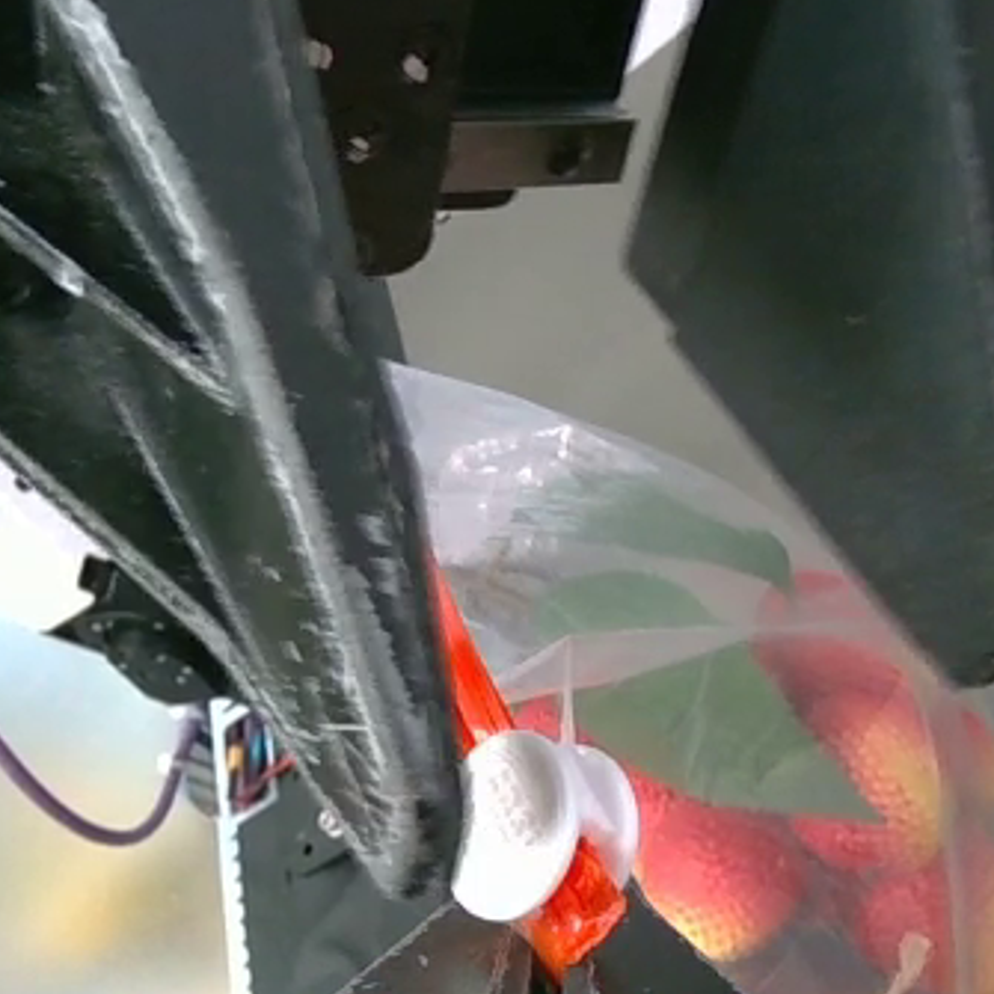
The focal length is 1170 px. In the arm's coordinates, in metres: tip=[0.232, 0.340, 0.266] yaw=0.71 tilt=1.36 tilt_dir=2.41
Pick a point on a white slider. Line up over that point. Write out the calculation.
White slider: pixel (541, 820)
Going straight down, the gripper lands at: (552, 832)
Gap right in the picture ≈ 0.022 m
Gap up in the picture ≈ -0.013 m
Picture right, in the arm's axes = (cos(yaw), sin(yaw)) = (cos(0.71), sin(0.71)) = (0.758, 0.652)
Picture up, in the arm's axes = (-sin(yaw), cos(yaw)) = (-0.652, 0.758)
Move = gap right · picture right + gap up · picture up = 0.022 · (0.758, 0.652) + (-0.013) · (-0.652, 0.758) = (0.025, 0.004) m
New position = tip + move = (0.232, 0.340) + (0.025, 0.004) = (0.257, 0.344) m
Length of the move = √(0.025² + 0.004²) = 0.025 m
Lined up before moving (within 0.02 m)? 0.025 ≥ 0.02, so no
